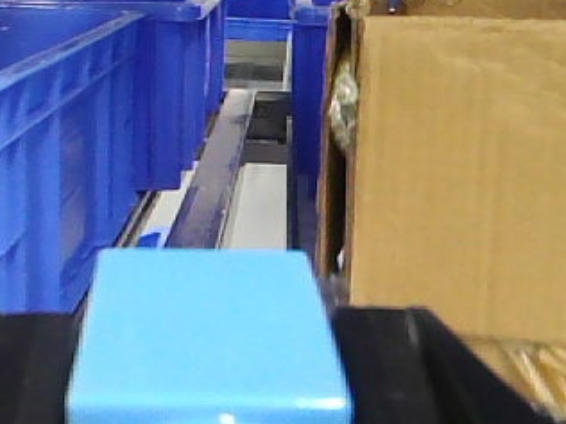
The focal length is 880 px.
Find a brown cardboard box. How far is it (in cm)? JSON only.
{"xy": [556, 179], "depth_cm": 39.4}
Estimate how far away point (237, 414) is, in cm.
8.6
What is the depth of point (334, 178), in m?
0.44
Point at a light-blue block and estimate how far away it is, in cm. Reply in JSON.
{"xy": [210, 405], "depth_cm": 8.6}
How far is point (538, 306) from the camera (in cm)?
40.7
